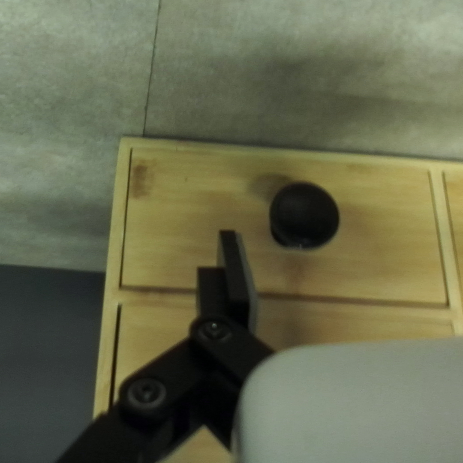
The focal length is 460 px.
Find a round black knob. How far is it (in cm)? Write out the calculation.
Location: (304, 217)
Endpoints: (269, 215), (338, 215)
Size in the image = 338 - 269 = 69 px
Real size ≈ 3.0 cm
Depth = focal length · real size / size in the image = 460 · 3.0 / 69 = 20.0 cm
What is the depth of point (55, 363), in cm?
53.0
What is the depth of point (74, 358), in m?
0.53
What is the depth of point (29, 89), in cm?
20.2
